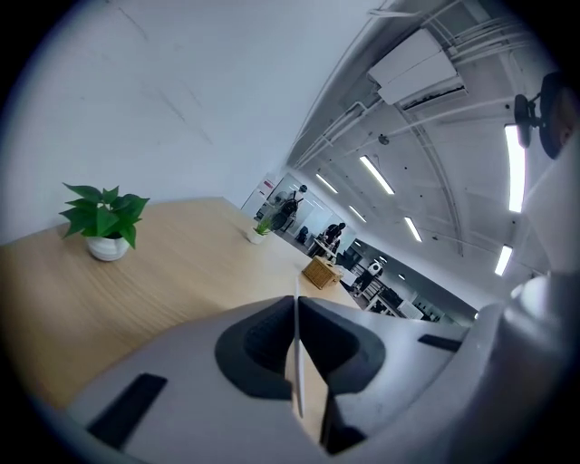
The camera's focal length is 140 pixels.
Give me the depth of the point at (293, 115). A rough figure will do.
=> 1.1 m
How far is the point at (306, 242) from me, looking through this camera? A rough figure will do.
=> 5.3 m
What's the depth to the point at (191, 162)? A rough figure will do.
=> 0.4 m
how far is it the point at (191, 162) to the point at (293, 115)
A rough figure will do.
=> 1.2 m
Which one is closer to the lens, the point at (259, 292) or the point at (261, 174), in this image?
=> the point at (259, 292)
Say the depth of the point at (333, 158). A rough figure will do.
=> 4.3 m
